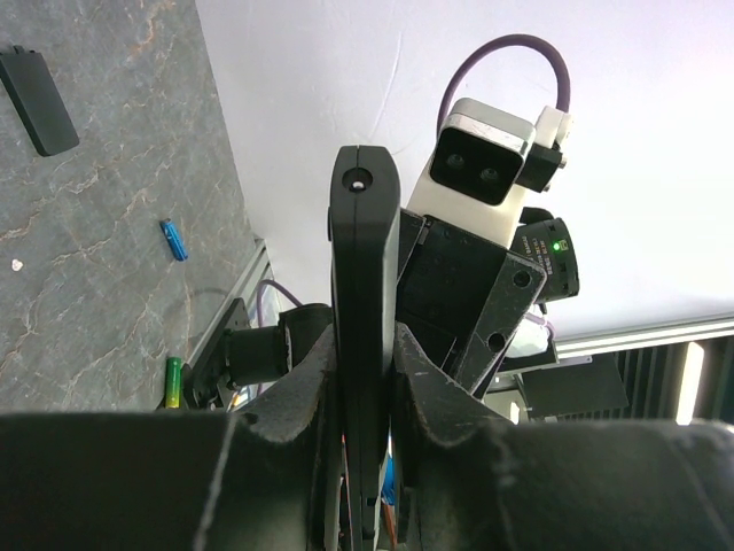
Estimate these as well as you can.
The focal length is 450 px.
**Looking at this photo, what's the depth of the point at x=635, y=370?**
315.2 cm

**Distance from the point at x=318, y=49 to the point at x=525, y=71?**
31.7 cm

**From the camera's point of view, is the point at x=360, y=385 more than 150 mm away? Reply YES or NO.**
NO

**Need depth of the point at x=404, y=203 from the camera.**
75.9 cm

